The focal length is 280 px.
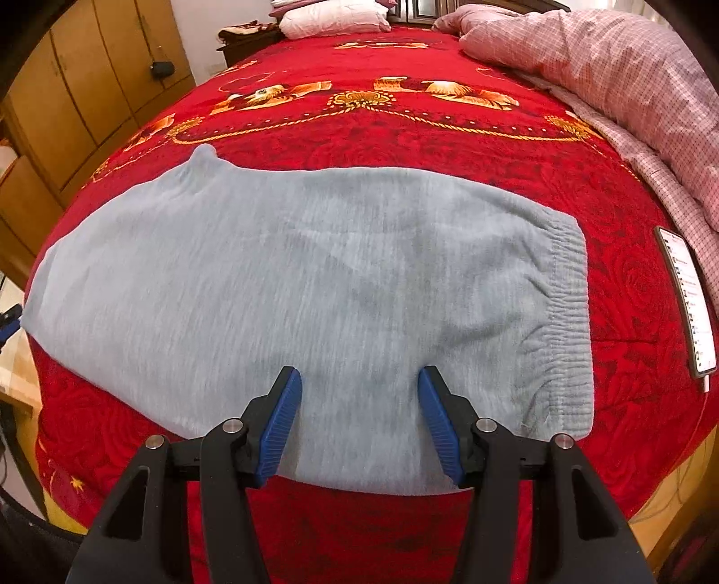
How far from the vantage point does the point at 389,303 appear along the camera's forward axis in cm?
12.7

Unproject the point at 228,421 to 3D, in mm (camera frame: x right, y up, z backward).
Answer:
(-42, -38, -75)

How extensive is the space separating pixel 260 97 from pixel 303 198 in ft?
1.053

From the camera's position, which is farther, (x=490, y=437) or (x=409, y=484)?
(x=409, y=484)

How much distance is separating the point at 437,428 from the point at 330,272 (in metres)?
0.087

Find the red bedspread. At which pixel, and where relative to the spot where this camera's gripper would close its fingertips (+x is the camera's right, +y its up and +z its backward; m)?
[405,148], offset (0.036, 0.163, -0.073)

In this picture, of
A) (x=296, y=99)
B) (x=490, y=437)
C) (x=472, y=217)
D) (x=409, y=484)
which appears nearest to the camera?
(x=490, y=437)

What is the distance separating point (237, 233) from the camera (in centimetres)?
15.5

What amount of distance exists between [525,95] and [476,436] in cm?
50.6

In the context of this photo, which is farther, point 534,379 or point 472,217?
point 472,217

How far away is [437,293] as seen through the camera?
0.119 m

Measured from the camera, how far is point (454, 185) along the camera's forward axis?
0.130 metres

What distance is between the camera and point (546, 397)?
0.096 metres

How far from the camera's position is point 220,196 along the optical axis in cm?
16.7

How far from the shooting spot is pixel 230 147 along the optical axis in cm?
23.4

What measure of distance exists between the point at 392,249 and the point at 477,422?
88 millimetres

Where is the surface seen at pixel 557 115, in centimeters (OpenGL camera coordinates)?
(30.1, 28.5, -26.7)

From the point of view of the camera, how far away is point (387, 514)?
0.325ft
